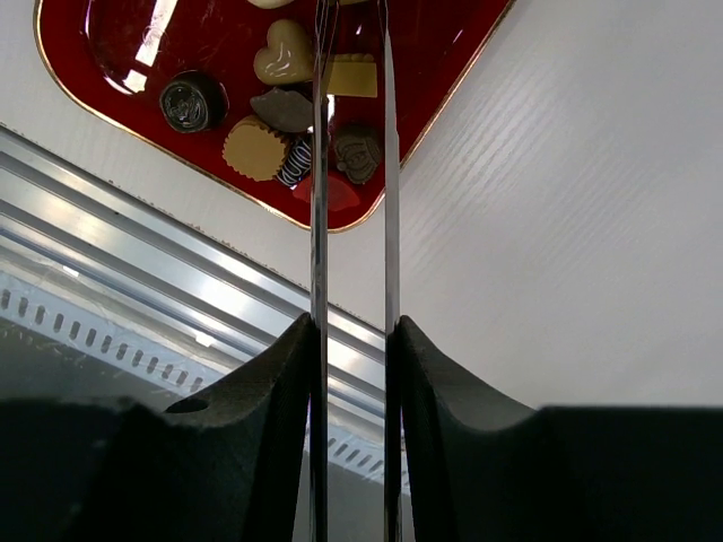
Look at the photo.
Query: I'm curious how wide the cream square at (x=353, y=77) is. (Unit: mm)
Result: about 23 millimeters
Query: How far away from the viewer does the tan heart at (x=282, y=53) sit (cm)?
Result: about 19.3 centimeters
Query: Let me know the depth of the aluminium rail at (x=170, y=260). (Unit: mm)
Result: about 265 millimeters
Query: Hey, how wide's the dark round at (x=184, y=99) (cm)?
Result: about 2.9 centimeters
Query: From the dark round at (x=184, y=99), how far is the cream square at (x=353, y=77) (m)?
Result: about 0.078 meters
